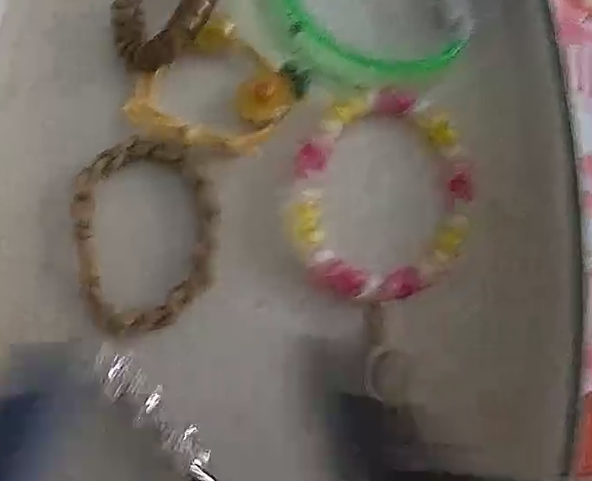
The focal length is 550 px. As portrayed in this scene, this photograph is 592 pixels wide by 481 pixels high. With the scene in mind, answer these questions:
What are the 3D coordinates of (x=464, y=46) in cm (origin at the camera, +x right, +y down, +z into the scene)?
(6.5, -7.0, 19.0)

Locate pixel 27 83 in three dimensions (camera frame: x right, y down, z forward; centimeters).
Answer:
(-9.4, -5.6, 17.4)

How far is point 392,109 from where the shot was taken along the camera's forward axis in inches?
7.35

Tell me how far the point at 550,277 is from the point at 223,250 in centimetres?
10.8

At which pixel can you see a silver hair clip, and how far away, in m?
[173, 430], 0.158 m

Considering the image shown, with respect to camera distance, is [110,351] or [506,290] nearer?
[110,351]

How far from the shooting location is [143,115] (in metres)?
0.169

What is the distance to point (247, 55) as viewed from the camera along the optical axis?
18.3cm

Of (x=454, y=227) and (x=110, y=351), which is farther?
(x=454, y=227)

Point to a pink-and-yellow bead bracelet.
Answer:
(379,205)

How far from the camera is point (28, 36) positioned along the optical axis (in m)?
0.178

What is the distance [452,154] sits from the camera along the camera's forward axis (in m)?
0.188

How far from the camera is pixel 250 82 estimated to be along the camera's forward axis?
0.588 feet

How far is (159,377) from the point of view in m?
0.160

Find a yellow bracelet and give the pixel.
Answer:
(200, 107)

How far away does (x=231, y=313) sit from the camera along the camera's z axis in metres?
0.167

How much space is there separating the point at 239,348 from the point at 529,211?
11.0 cm

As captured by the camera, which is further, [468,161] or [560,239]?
[468,161]

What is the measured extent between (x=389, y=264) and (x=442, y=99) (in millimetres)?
64
